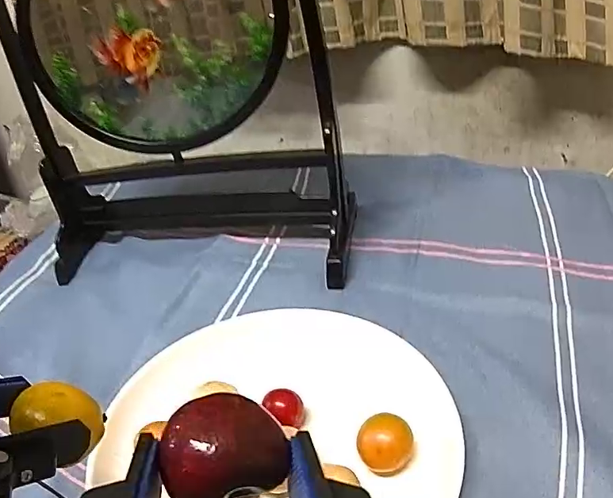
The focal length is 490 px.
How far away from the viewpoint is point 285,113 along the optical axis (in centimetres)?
114.0

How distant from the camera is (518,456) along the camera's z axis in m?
0.287

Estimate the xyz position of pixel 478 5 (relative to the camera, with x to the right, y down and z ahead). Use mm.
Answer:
(352, -485, 838)

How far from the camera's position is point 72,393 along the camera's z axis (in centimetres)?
17.8

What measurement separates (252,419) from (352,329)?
27.7cm

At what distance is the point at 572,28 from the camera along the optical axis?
29.54 inches

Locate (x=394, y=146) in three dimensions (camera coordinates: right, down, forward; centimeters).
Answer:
(21.4, -24.8, 114.6)

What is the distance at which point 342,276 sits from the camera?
471 mm

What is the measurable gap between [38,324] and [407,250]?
15.97 inches

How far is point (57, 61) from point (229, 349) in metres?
0.367

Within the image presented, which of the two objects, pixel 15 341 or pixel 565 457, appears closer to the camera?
pixel 565 457

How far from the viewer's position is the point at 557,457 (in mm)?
278

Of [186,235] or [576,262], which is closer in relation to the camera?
[576,262]

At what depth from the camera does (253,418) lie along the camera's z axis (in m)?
0.104

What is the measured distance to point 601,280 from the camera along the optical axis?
402 millimetres

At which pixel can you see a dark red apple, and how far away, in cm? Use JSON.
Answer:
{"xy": [224, 452], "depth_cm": 9.5}

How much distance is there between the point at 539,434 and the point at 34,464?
30.9 centimetres

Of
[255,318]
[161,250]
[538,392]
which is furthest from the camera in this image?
[161,250]
